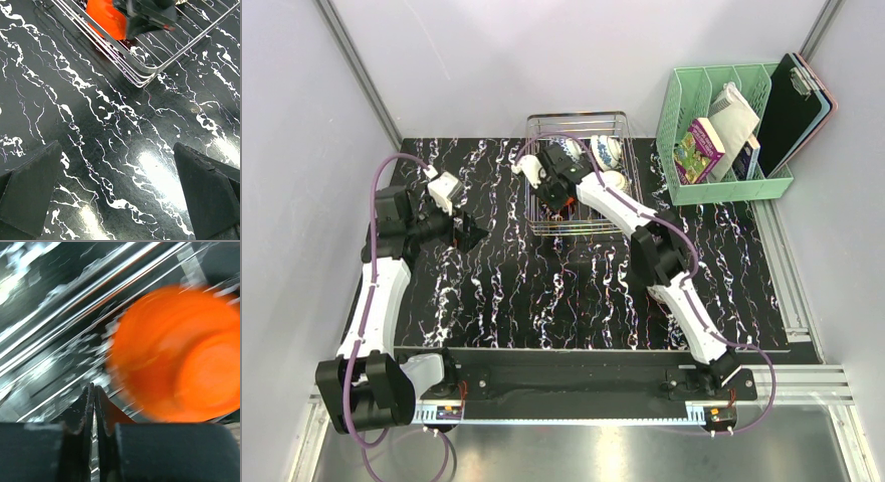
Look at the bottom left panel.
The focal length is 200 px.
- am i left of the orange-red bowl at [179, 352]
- yes
